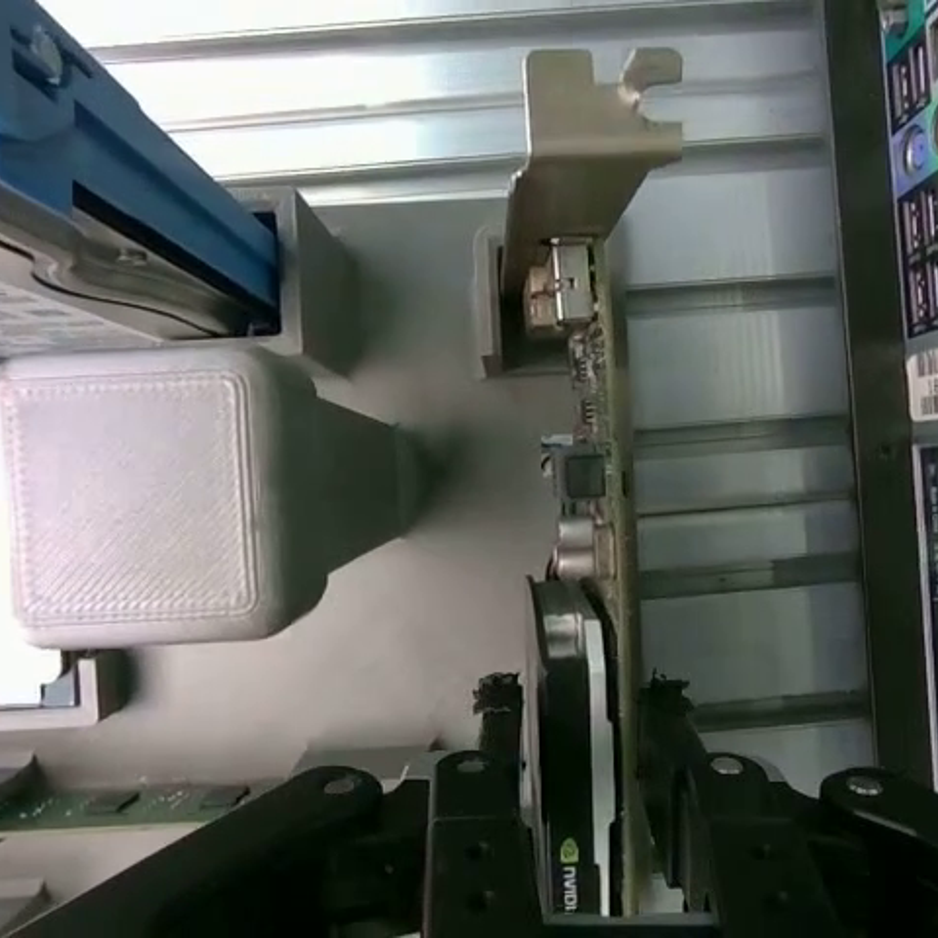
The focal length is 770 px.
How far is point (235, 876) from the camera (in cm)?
8.0
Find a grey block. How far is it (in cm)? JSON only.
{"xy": [133, 489], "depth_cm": 7.0}
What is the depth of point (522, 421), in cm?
21.2
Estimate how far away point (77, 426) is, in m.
0.071
